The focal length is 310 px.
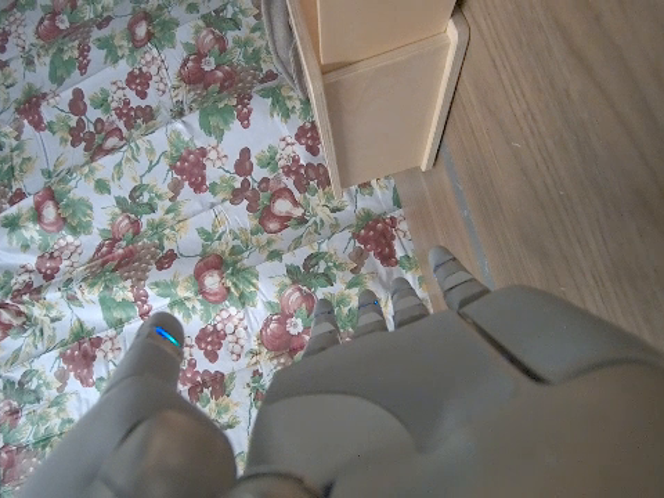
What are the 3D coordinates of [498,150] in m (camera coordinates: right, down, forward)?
(0.114, -0.062, 0.219)

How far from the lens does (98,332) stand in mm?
585

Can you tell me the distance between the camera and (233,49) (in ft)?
2.274

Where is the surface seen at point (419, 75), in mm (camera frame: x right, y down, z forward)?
(65, -118, 236)

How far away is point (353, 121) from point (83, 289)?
630mm

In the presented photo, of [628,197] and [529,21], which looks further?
[529,21]

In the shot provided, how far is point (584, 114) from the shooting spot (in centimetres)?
14.4

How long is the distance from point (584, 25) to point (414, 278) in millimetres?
445

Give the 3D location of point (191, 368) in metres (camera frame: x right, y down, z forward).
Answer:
(-0.263, 0.206, 0.556)

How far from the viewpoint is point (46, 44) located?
726 millimetres

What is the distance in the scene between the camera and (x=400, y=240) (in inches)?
22.51

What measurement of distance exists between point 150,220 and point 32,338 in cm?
31.6

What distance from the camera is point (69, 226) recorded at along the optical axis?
64.3 cm

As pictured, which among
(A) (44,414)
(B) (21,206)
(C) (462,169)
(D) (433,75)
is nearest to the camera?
(D) (433,75)

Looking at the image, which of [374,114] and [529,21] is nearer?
[529,21]

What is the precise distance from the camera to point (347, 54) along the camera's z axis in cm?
21.2

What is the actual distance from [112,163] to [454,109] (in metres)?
0.686

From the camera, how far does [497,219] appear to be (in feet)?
0.806

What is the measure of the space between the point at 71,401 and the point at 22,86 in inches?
27.04

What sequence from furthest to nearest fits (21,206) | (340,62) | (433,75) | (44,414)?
1. (21,206)
2. (44,414)
3. (433,75)
4. (340,62)

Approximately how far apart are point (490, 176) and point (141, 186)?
0.676m

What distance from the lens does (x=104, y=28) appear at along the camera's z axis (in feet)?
2.323

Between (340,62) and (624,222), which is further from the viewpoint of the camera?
(340,62)
